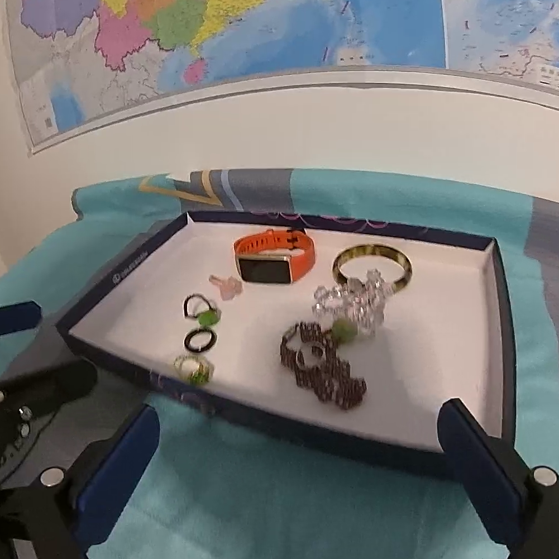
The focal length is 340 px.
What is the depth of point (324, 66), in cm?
27.7
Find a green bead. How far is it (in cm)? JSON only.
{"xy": [344, 330], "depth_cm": 21.0}
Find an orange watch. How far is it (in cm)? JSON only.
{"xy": [258, 268], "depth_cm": 26.0}
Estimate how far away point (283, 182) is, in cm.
35.6
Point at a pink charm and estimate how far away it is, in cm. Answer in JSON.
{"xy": [230, 288], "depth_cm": 25.7}
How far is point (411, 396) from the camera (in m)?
0.18
